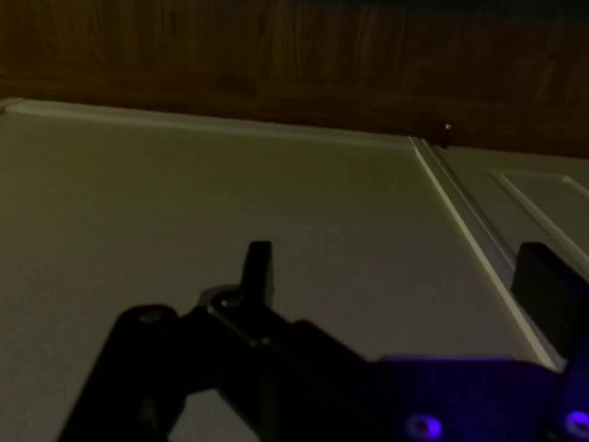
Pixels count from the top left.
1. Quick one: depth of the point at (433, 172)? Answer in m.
1.192 meters
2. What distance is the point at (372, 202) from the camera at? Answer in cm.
100.5 centimeters
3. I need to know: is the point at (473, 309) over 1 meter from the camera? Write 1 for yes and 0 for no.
0
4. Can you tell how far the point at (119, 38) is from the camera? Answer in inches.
56.7 inches
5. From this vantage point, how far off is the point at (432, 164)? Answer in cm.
126.0 centimeters
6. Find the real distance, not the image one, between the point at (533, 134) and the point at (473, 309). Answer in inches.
41.4 inches
